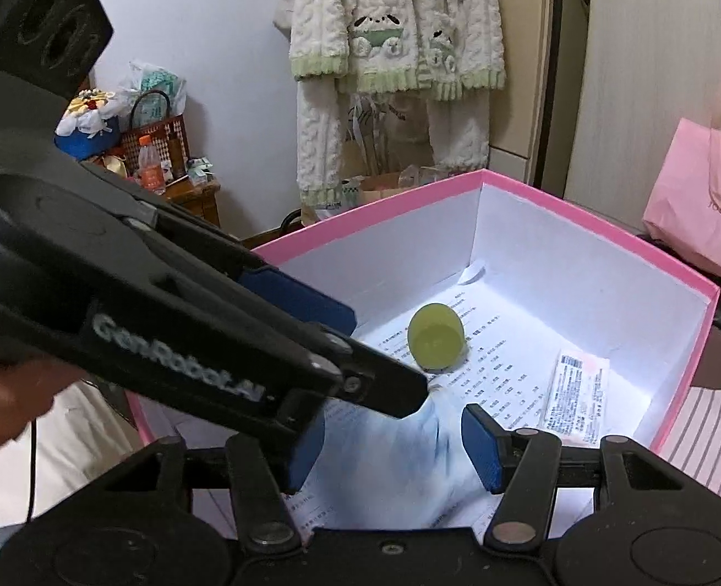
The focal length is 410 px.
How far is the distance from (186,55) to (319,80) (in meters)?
0.624

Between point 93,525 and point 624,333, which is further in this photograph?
point 624,333

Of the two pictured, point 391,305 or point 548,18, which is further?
point 548,18

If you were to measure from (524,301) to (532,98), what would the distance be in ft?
3.043

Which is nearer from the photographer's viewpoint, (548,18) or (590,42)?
(590,42)

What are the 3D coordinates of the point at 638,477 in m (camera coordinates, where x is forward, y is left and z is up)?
(0.068, -0.061, -0.040)

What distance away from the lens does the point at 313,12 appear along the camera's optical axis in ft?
2.405

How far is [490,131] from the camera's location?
1149mm

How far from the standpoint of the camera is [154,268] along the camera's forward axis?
72 millimetres

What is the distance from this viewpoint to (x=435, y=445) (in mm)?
222

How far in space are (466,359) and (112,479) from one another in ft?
0.863

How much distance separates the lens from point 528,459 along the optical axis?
80 millimetres

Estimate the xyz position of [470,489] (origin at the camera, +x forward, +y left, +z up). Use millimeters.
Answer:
(194, -57, -103)

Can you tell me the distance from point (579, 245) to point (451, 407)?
5.89 inches

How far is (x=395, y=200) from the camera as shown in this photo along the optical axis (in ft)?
0.866

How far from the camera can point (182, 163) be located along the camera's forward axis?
1.091 m

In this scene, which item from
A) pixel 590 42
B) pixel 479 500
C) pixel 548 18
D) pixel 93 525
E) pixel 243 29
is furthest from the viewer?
pixel 243 29

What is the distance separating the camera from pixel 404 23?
0.797 metres

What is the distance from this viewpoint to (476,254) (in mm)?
352

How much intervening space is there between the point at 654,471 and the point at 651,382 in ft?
0.782

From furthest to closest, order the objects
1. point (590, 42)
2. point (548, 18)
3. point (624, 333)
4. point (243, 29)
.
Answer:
point (243, 29) → point (548, 18) → point (590, 42) → point (624, 333)

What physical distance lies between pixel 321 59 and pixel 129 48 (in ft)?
2.463

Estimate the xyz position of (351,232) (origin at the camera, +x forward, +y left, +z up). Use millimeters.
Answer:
(251, 6, 37)
